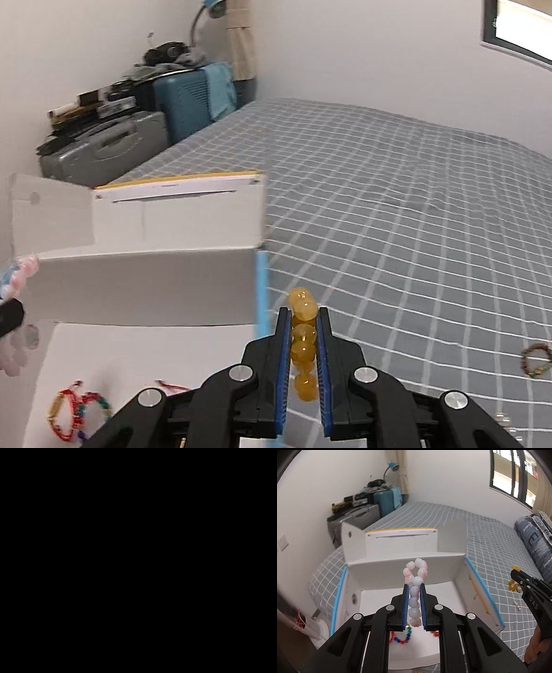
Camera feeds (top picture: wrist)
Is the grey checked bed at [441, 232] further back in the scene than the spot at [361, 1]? No
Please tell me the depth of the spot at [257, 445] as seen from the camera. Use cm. Roughly 21.7 centimetres
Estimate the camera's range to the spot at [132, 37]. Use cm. Roughly 90.6 centimetres
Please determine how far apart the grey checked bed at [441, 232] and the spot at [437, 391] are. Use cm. Roughly 35.3 centimetres
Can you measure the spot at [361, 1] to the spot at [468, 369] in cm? Roughly 124.0 centimetres
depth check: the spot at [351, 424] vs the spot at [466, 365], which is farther The spot at [466, 365]
